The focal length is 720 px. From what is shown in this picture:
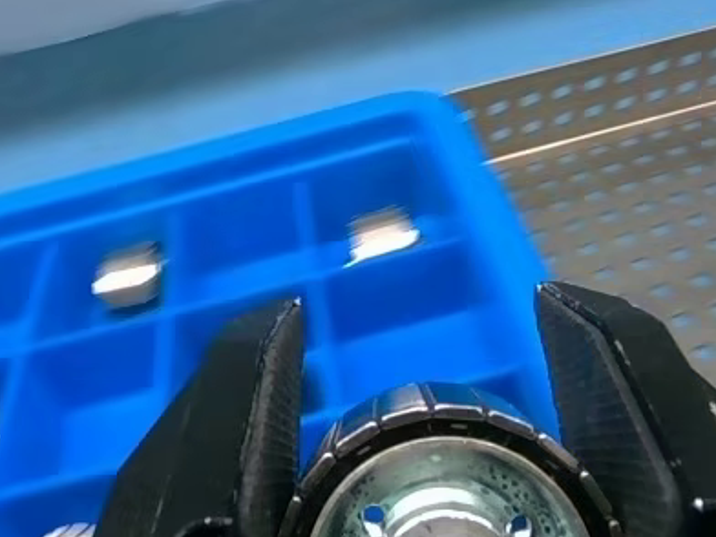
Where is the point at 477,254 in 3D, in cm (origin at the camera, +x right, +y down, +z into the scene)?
(4.0, -0.5, 24.4)

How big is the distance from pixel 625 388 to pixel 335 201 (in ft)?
0.72

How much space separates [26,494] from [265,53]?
32.8 centimetres

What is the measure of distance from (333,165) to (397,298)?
0.197 ft

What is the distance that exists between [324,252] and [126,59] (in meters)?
0.28

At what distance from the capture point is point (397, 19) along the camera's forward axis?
0.46 metres

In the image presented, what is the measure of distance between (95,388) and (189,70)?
0.27m

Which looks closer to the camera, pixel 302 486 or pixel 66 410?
pixel 302 486

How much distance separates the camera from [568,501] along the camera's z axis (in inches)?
2.99

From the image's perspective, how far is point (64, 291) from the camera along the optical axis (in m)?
0.28

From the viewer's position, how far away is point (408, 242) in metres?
0.27

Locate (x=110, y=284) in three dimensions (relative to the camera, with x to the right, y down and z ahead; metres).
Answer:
(-0.094, 0.006, 0.273)

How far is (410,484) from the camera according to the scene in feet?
0.26

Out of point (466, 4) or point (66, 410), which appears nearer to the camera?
point (66, 410)

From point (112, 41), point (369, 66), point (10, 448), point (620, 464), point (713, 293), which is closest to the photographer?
point (620, 464)

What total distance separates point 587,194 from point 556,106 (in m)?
0.05

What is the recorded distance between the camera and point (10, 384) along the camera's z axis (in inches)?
9.34

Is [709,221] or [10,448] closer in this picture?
[10,448]

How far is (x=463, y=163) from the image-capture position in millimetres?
265

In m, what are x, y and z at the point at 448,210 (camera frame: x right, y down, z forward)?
(0.034, -0.022, 0.267)

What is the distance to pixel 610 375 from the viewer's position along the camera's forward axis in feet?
0.25

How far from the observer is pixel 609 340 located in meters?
0.08

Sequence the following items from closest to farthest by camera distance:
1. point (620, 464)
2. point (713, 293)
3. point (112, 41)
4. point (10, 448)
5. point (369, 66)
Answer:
point (620, 464) → point (10, 448) → point (713, 293) → point (369, 66) → point (112, 41)
